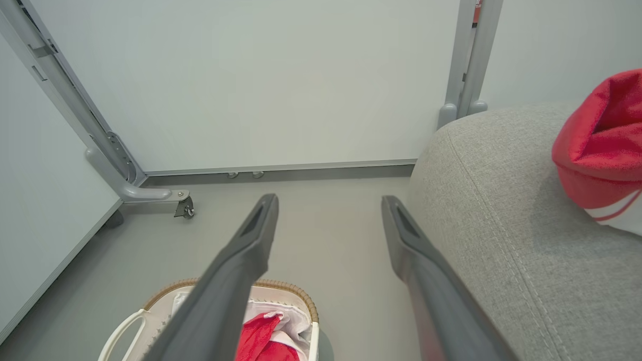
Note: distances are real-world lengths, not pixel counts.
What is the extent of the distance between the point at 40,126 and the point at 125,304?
444mm

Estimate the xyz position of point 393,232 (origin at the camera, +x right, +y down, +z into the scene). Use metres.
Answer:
(0.026, 0.019, 0.093)

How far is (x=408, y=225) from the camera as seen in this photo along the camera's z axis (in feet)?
0.304

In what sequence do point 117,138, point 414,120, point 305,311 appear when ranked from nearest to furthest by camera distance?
1. point 305,311
2. point 414,120
3. point 117,138

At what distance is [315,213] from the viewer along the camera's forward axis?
0.716 m

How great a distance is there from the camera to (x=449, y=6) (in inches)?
19.55

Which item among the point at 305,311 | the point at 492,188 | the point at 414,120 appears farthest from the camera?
the point at 414,120

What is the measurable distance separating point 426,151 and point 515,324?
0.262 metres

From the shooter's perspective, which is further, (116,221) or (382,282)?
(116,221)

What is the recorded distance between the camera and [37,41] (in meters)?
0.572

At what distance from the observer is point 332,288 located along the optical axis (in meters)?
0.544

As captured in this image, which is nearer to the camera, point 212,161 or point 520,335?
point 520,335

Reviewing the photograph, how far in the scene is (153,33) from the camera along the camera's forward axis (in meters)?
0.573

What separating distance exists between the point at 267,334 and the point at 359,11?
602 millimetres

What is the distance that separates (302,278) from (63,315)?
57.3 cm

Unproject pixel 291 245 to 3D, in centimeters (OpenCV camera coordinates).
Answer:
(-7.4, 16.2, 64.4)

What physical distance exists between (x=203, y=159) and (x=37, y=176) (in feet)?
1.213

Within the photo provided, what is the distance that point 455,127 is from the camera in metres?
0.369

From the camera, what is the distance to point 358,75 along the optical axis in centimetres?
59.6

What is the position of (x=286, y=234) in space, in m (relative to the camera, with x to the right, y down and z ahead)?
(-0.089, 0.141, 0.672)

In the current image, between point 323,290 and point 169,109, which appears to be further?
point 169,109

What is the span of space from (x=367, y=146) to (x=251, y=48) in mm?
373

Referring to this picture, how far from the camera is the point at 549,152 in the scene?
26.2 centimetres
